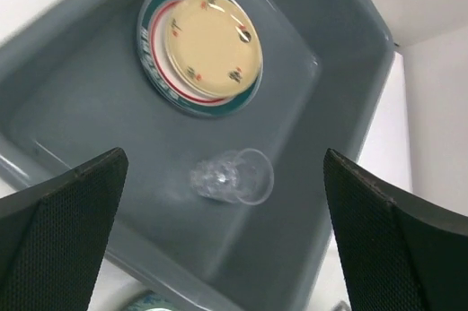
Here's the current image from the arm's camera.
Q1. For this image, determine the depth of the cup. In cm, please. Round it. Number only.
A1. 43

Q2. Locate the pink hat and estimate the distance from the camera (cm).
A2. No pink hat in view

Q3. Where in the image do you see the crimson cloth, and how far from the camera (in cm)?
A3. No crimson cloth visible

